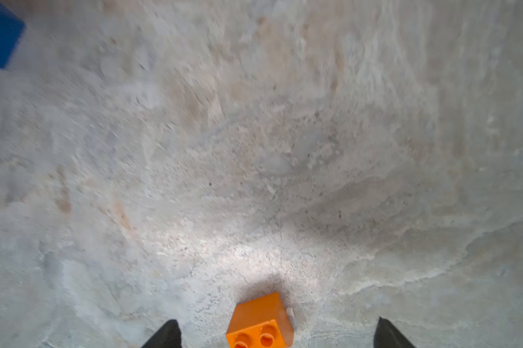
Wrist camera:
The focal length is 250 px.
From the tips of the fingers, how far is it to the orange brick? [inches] About 2.2 inches straight-line.
